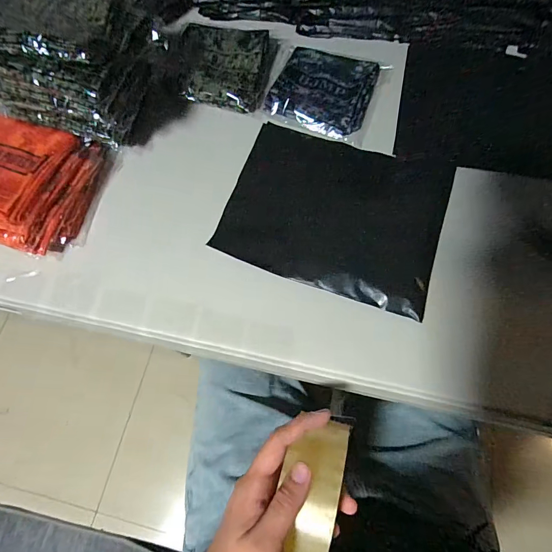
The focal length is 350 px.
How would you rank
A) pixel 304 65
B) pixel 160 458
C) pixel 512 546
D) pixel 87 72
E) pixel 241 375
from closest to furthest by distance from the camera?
pixel 87 72 → pixel 304 65 → pixel 241 375 → pixel 160 458 → pixel 512 546

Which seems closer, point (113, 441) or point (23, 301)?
point (23, 301)

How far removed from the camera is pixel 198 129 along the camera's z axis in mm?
450

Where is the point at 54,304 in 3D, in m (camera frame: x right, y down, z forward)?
(-0.237, 0.030, 0.380)

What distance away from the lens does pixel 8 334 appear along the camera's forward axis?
1.10m

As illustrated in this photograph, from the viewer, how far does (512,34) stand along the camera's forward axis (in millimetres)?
466

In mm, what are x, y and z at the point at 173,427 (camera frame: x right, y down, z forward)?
(-295, 437, 1020)

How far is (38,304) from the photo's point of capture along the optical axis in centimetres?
38.3

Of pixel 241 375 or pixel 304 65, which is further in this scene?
pixel 241 375

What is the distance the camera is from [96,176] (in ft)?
1.35

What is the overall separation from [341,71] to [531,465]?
1.44 metres

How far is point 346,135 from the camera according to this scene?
44.1 centimetres

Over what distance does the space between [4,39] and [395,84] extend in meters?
0.43

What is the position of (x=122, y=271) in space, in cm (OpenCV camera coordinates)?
(-16.7, -0.5, 38.7)

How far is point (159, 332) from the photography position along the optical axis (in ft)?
1.20

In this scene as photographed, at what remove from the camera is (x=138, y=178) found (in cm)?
42.5

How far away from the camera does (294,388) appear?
53.7cm

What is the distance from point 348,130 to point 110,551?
109.4cm

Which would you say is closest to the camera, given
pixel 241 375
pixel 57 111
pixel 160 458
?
pixel 57 111

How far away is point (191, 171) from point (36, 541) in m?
1.09

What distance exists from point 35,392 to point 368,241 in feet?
3.73

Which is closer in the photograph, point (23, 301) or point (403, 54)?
point (23, 301)

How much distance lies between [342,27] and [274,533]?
0.58 meters
